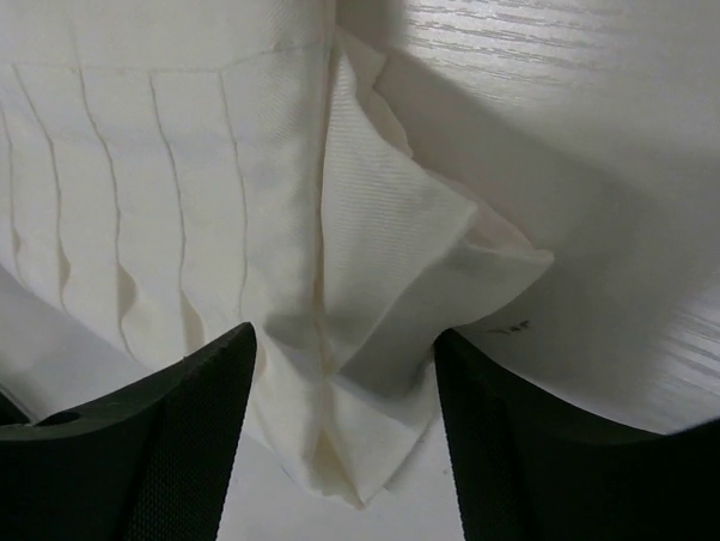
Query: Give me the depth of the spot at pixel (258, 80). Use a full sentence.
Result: The camera sees the spot at pixel (258, 80) at a depth of 124mm.
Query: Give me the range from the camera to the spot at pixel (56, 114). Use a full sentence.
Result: From the viewpoint of this photo, the spot at pixel (56, 114) is 201mm away.
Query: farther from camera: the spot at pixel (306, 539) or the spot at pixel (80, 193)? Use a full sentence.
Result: Between the spot at pixel (80, 193) and the spot at pixel (306, 539), the one that lies farther from the camera is the spot at pixel (306, 539).
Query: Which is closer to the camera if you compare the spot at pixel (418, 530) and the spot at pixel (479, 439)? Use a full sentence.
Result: Between the spot at pixel (479, 439) and the spot at pixel (418, 530), the nearer to the camera turns out to be the spot at pixel (479, 439).
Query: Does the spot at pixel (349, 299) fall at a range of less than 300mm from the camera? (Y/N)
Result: Y.
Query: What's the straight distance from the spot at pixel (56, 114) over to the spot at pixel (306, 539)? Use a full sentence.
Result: A string stretched from the spot at pixel (56, 114) to the spot at pixel (306, 539) would measure 252mm.
